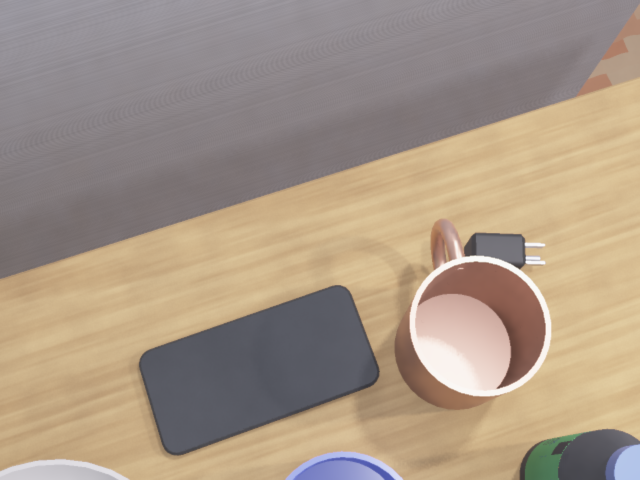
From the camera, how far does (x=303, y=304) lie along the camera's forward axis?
1.911 feet

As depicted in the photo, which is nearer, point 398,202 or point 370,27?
point 398,202

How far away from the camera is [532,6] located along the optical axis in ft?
3.613

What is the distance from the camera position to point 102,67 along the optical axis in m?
0.896

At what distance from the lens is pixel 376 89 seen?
3.885ft

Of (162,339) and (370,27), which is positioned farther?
(370,27)

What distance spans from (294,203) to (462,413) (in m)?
0.189

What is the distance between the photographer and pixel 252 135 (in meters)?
1.191

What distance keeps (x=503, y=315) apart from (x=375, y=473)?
0.137 meters

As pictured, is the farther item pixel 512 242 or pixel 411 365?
pixel 512 242

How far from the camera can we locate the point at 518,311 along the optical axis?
0.541 meters

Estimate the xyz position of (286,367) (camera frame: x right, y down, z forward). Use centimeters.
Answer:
(-2.3, 8.6, 57.0)

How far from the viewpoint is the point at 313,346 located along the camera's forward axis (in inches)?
22.62

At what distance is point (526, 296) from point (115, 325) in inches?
10.98

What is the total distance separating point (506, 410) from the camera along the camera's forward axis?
572 mm

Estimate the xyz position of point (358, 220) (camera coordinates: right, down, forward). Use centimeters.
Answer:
(2.8, -1.4, 60.9)

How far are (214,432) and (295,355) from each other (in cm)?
7.4
